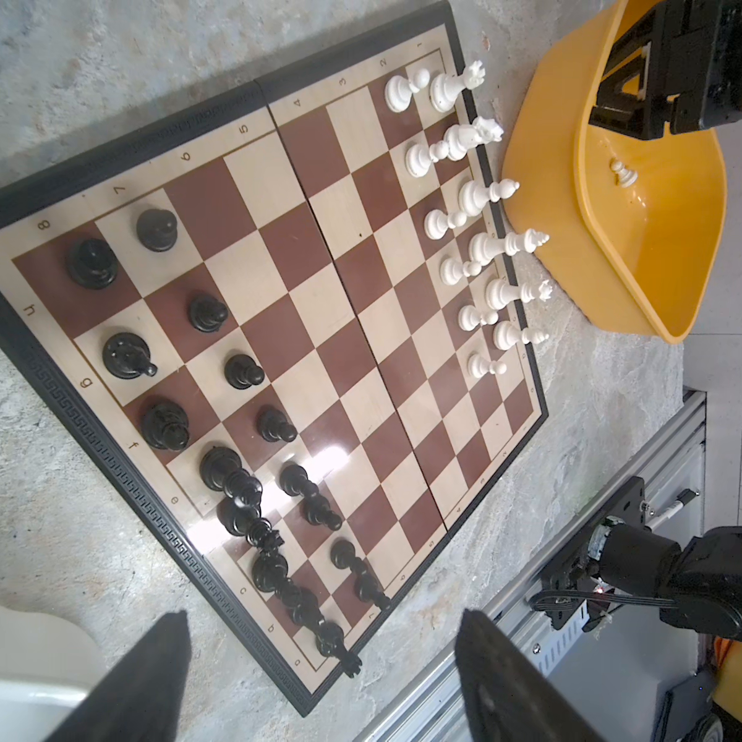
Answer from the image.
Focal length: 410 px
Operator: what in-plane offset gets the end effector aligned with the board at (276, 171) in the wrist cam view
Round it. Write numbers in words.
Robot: one inch left, three inches up
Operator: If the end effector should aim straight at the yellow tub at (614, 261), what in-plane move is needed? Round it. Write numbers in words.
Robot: eight inches right, one inch up
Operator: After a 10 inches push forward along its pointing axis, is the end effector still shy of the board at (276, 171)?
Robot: no
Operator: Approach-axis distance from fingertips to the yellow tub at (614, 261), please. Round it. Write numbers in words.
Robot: nine inches
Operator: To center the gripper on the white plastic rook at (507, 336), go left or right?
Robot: right
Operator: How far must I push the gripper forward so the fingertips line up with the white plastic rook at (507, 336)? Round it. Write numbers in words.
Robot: nine inches
